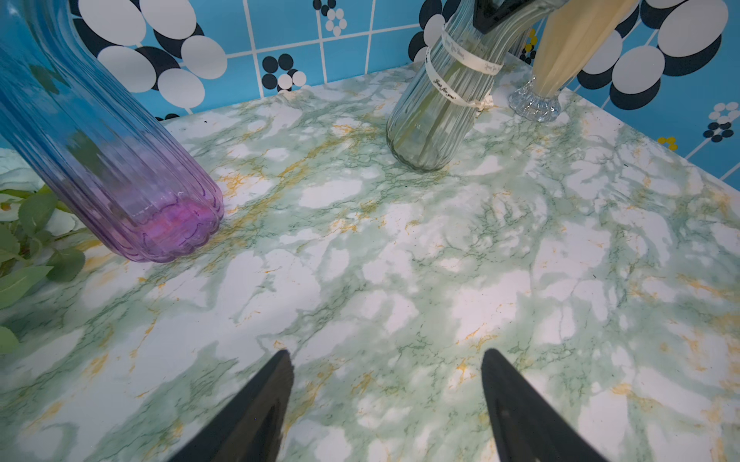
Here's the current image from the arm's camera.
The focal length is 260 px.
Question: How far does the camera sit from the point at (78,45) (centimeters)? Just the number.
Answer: 16.9

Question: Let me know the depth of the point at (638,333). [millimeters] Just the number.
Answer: 262

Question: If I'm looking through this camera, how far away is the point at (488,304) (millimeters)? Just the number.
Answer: 269

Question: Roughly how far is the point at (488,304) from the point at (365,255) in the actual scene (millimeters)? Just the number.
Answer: 138

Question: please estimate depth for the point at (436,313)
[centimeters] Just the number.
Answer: 26.0

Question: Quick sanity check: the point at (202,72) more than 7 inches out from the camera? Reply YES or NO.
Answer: YES

